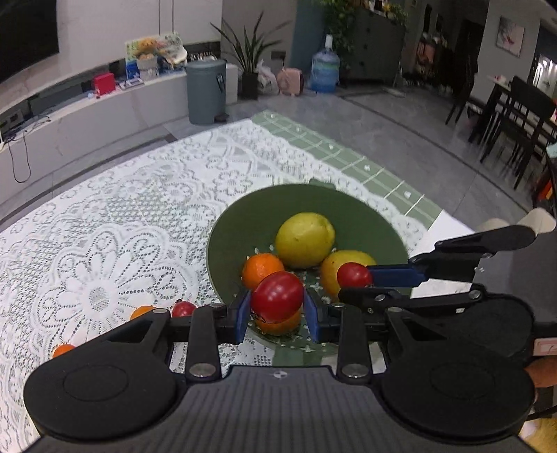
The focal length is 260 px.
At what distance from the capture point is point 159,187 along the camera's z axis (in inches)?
15.97

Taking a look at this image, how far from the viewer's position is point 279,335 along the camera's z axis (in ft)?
0.792

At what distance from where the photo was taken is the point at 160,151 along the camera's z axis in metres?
0.488

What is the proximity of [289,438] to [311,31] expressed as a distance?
280.8cm

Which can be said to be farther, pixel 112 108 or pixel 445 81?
pixel 445 81

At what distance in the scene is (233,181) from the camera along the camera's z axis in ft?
1.417

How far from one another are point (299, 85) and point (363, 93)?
91.7 centimetres

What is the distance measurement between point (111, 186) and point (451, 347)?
51.3 cm

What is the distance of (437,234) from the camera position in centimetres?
38.7

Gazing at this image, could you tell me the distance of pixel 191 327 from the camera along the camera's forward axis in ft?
0.279

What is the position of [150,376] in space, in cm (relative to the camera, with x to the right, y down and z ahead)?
(-3.3, 3.6, 5.3)

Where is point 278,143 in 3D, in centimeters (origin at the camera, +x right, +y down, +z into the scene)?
(-0.3, -19.2, 53.6)

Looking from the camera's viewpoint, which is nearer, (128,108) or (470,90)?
(128,108)

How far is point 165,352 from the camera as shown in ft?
0.258

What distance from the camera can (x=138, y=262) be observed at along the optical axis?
301mm

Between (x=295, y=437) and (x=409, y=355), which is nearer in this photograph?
(x=295, y=437)

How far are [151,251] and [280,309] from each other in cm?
24.6
